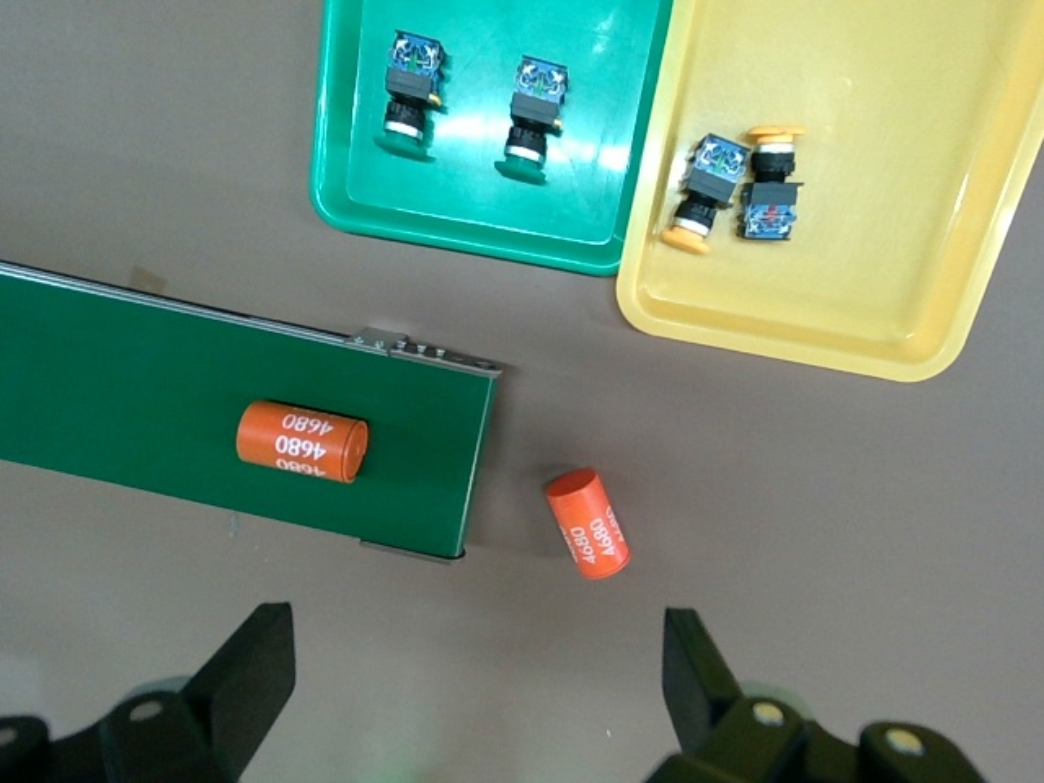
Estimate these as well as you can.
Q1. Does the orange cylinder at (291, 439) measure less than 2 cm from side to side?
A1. No

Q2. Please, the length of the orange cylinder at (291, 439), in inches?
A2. around 3.5 in

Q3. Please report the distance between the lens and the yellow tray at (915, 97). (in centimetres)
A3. 44.9 cm or so.

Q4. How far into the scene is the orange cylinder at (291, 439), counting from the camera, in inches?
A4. That's 17.6 in.

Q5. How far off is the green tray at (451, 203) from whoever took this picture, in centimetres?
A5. Close to 49.0 cm.

